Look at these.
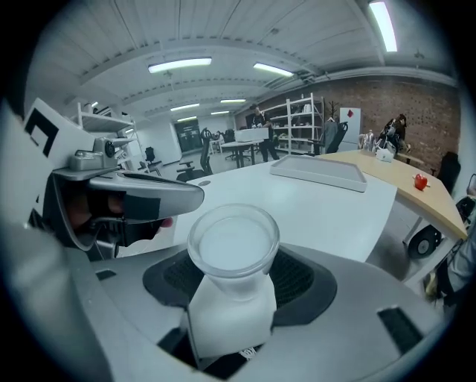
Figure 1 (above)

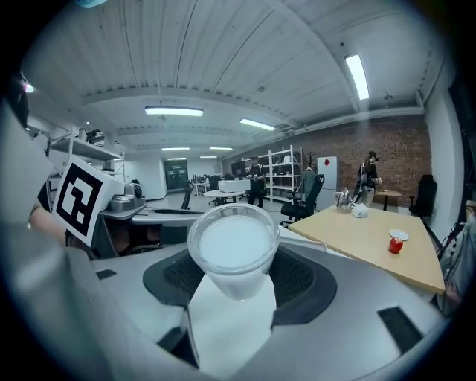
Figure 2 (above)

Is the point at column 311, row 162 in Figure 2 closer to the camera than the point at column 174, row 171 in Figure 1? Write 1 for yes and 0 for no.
1
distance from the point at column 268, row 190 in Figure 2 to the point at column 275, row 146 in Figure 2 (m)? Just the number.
1.90
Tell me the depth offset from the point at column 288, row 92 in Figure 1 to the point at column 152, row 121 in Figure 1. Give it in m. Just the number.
1.26
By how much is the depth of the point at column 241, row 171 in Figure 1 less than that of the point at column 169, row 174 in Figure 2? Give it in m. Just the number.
5.32
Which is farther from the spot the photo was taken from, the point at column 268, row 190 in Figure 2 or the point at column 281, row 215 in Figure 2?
point at column 268, row 190 in Figure 2
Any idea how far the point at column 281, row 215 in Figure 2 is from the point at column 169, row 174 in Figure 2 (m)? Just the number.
6.11
